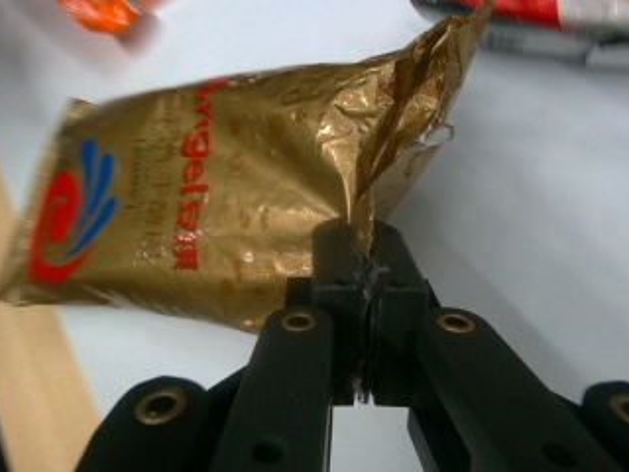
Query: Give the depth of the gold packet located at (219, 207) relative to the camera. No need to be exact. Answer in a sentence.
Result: In camera coordinates, the gold packet located at (219, 207) has a depth of 11 centimetres.
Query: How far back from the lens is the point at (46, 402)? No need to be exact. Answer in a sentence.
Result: The range from the camera to the point at (46, 402) is 18 centimetres.
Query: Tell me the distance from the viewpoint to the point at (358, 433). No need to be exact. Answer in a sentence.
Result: From the lens, the point at (358, 433) is about 13 centimetres away.
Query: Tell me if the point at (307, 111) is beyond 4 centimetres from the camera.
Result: yes
